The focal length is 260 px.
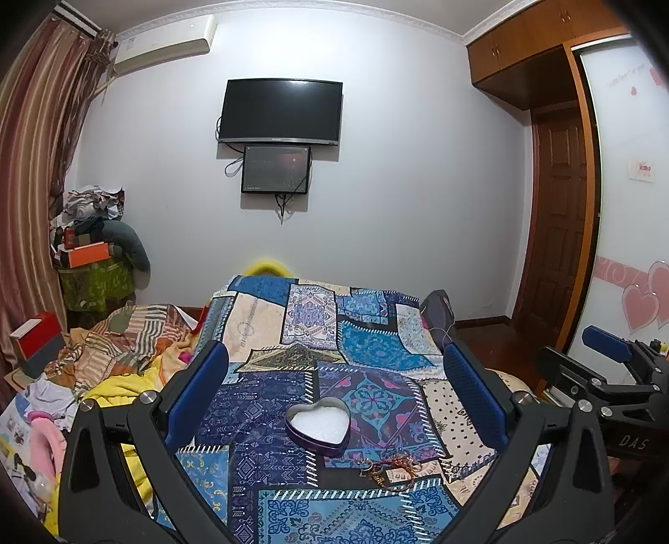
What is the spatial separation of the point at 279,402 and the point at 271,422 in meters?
0.040

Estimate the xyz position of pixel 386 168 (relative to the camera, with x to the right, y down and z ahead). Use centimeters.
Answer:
(32.4, -65.4, 155.3)

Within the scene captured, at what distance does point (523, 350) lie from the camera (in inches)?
62.92

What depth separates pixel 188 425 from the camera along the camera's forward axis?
0.069m

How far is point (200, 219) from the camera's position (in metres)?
1.446

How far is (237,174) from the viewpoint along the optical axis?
1421 mm

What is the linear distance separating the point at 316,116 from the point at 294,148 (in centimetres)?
24.6

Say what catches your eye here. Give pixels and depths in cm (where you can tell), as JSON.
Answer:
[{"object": "patchwork cloth", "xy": [368, 347], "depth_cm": 75.5}, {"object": "yellow garment", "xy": [121, 385]}, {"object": "heart-shaped purple tin", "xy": [318, 426], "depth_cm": 33.1}]

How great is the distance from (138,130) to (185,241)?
0.923 metres

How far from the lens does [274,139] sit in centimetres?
134.2

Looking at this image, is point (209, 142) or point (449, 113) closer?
point (209, 142)

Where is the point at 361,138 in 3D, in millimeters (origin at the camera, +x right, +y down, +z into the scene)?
(159, -833, 1479)

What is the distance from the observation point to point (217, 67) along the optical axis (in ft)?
3.899

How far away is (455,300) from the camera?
189.5 centimetres

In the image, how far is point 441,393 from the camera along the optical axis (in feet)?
1.425

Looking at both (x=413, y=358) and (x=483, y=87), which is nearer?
(x=413, y=358)

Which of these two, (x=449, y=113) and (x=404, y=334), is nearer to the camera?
(x=404, y=334)

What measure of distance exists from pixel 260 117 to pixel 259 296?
1.105 metres
